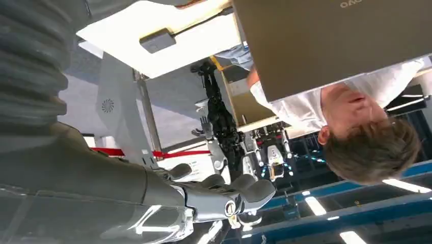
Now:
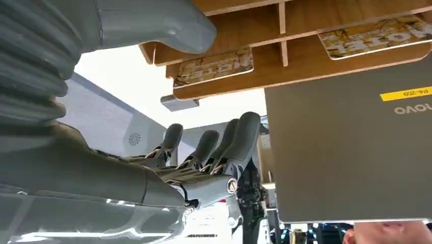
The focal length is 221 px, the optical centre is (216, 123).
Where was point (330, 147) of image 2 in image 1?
[296, 43]
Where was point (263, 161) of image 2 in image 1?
[235, 107]
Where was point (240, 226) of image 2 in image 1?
[226, 166]
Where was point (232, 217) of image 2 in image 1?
[218, 160]
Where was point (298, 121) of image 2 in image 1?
[269, 29]
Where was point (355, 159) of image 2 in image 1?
[315, 47]
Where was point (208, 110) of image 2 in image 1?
[184, 47]
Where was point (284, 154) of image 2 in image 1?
[262, 56]
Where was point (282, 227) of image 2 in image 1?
[262, 165]
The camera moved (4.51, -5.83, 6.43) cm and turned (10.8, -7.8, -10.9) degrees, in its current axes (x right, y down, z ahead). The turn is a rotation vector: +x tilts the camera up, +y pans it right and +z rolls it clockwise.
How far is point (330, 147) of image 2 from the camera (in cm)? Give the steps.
In image 1: (296, 43)
Lens distortion: small
Without the rotation = (296, 43) rotated by (-10.8, 7.8, 10.9) degrees = (338, 103)
Shift in y = 103 − 147 = -44 px
Pixels from centre = 103 − 123 = -20 px
Depth = (focal length × move down − pixels from centre × move ahead) ÷ shift = (221 × (-5.83) − (-20) × 6.43) ÷ (-44) = (-1288.43 − (-128.6)) ÷ (-44) = -1159.83 ÷ (-44) = 26.4 cm
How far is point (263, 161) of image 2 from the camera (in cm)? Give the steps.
In image 1: (235, 107)
Lens distortion: small
Without the rotation = (235, 107) rotated by (-10.8, 7.8, 10.9) degrees = (265, 156)
Shift in y = 156 − 161 = -5 px, too small to triangulate
Depth by eye ≈ 277.3 cm
